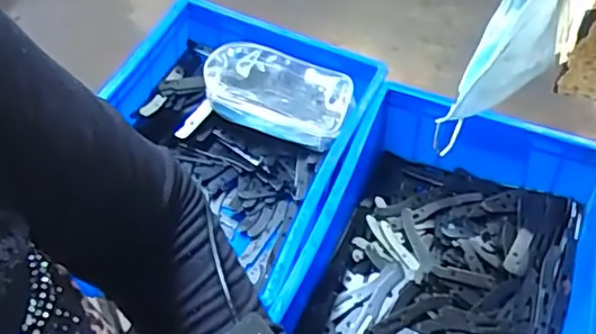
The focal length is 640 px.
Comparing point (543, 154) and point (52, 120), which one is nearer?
point (52, 120)

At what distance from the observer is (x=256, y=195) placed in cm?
82.4

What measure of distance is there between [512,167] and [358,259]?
0.237 meters

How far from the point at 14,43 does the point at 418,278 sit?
0.528 meters

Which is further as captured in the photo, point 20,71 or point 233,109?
point 233,109

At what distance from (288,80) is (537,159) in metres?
0.333

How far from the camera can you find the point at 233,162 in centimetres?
84.1

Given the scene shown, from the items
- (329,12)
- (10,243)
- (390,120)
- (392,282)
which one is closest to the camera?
(10,243)

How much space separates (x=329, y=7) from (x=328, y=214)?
1.540 metres

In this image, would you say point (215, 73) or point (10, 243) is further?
point (215, 73)

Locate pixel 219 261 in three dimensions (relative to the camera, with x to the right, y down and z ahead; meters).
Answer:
(-0.048, 0.058, 0.389)

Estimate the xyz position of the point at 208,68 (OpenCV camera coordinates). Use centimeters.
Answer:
(-11.4, -12.7, 81.7)

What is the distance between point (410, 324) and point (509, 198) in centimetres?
23.5

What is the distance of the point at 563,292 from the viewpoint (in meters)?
0.702

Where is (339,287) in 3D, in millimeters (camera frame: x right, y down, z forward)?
(47, 135, 715)

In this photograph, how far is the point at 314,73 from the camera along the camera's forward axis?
85.8 cm

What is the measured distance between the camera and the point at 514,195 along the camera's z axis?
2.664 feet

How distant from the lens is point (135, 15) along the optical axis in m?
2.137

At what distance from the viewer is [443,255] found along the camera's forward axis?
736 millimetres

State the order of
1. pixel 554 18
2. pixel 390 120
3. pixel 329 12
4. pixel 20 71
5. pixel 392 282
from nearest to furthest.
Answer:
pixel 20 71 < pixel 554 18 < pixel 392 282 < pixel 390 120 < pixel 329 12

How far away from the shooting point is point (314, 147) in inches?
32.21

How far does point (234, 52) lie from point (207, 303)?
520 mm

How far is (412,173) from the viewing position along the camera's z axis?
862 mm
